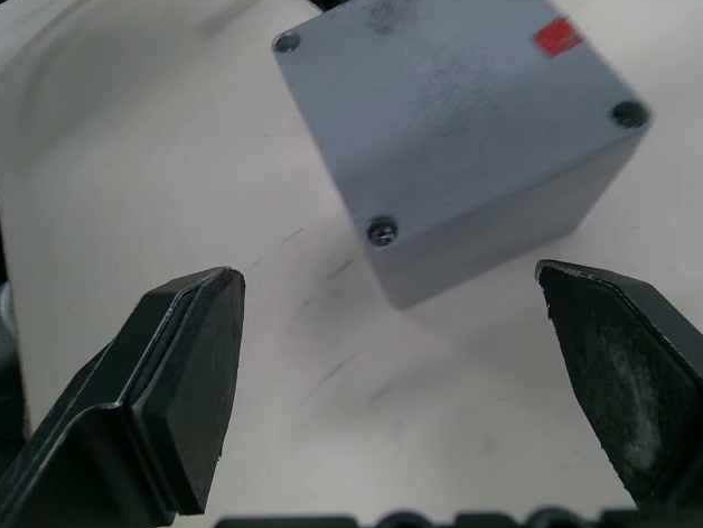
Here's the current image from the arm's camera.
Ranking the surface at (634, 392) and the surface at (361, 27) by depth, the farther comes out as the surface at (361, 27).
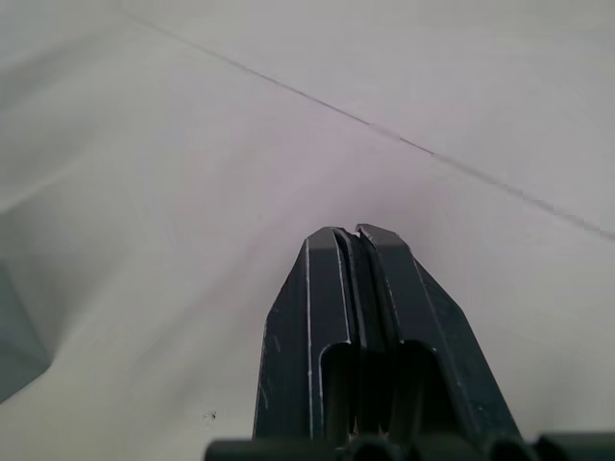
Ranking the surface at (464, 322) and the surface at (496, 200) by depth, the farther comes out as the surface at (496, 200).
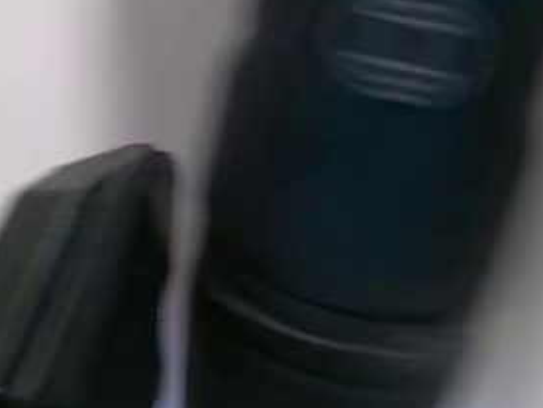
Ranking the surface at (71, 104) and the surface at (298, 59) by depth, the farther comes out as the surface at (71, 104).
